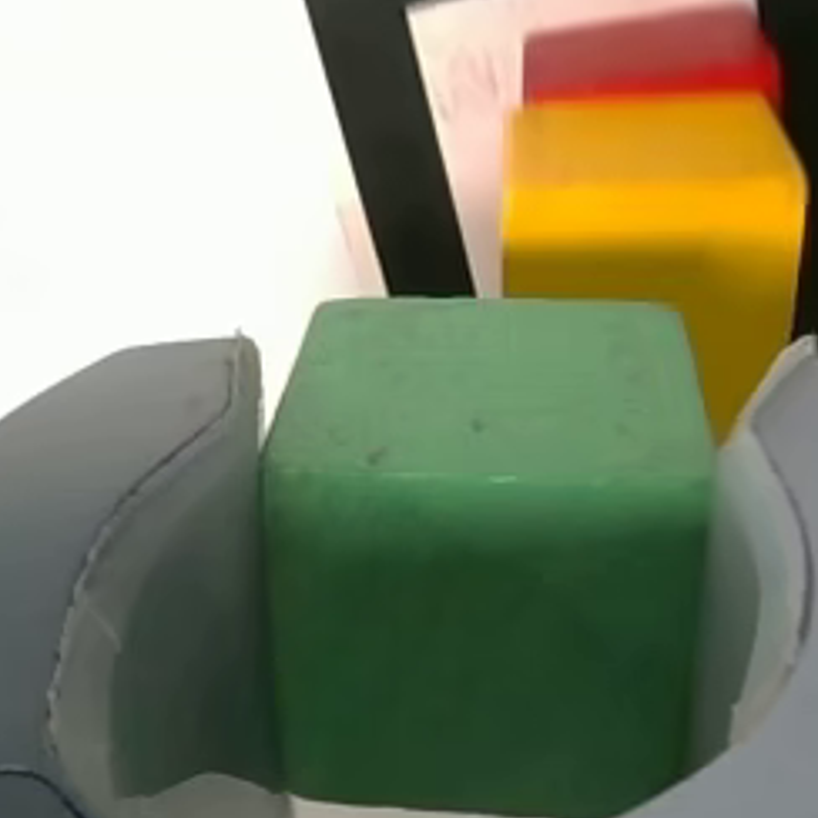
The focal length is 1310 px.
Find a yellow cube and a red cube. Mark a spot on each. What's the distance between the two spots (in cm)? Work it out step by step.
Yellow cube: pixel (655, 256), depth ≈ 17.7 cm
Red cube: pixel (648, 55), depth ≈ 22.4 cm
Offset across the image ≈ 4.4 cm
Depth offset = 22.4 - 17.7 = 4.7 cm
Total distance = sqrt(offset across the image^2 + depth offset^2) = sqrt(4.4^2 + 4.7^2) = 6.4 cm
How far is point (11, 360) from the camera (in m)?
0.300
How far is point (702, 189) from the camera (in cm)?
17.4
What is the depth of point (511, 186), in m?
0.180
